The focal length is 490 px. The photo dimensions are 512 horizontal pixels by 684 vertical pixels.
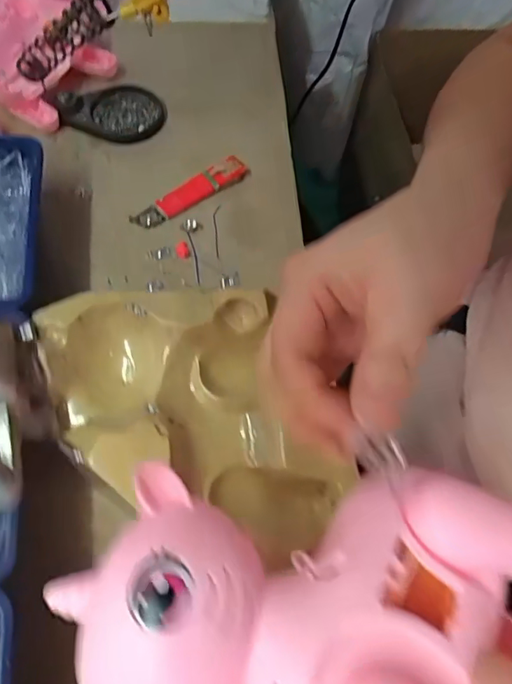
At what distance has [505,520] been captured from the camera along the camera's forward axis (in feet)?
0.632

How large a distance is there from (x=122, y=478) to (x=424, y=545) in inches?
5.77

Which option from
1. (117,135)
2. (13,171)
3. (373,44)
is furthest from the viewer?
(373,44)

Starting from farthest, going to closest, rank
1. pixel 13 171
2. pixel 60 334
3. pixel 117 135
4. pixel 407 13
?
pixel 407 13, pixel 117 135, pixel 13 171, pixel 60 334

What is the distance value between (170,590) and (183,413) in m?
0.141

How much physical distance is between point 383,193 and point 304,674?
2.689ft

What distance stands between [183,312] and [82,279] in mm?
176

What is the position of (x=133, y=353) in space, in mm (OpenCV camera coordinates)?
(-79, 7, 308)

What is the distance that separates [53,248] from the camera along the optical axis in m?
0.405

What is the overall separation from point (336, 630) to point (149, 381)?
7.37 inches

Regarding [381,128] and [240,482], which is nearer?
[240,482]

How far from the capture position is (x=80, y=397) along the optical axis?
29.6 cm

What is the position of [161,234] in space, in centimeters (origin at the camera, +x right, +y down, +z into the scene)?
(-7.5, -8.5, 37.5)

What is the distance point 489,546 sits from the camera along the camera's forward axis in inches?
7.37

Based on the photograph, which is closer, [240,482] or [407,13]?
[240,482]

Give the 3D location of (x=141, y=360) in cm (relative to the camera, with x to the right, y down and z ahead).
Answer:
(-7.4, 1.1, 31.1)

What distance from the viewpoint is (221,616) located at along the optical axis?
0.158 m

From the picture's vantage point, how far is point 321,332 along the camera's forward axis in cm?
18.4

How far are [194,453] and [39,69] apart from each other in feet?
1.114

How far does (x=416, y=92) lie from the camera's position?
0.849m

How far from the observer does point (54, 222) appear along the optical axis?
39.1 centimetres

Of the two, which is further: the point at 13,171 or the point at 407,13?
the point at 407,13

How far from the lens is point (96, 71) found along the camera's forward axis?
43.1cm
